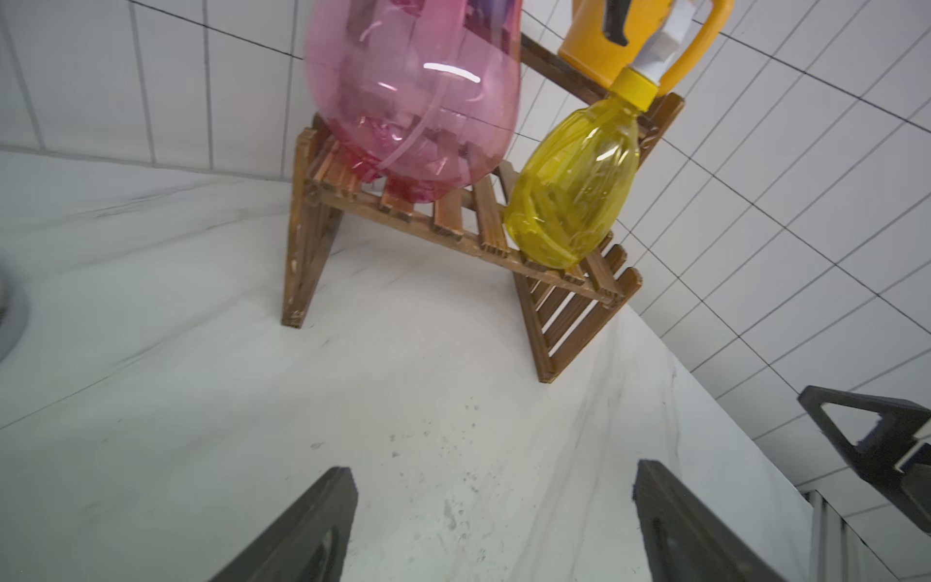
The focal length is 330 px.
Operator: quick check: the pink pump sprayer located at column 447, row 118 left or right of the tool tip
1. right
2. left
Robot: 2. left
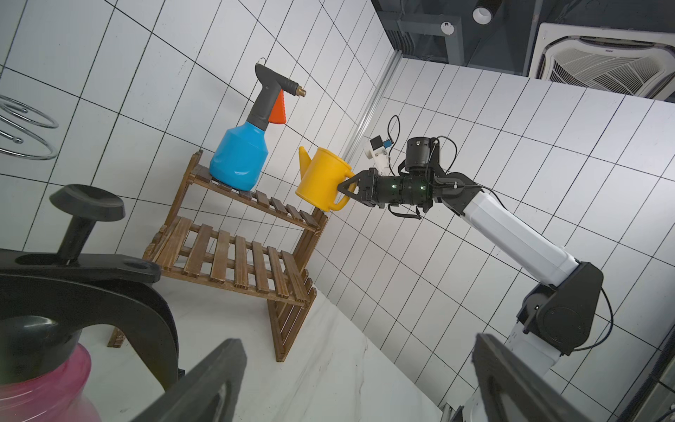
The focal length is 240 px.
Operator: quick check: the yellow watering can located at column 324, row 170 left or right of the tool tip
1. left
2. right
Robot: 1. left
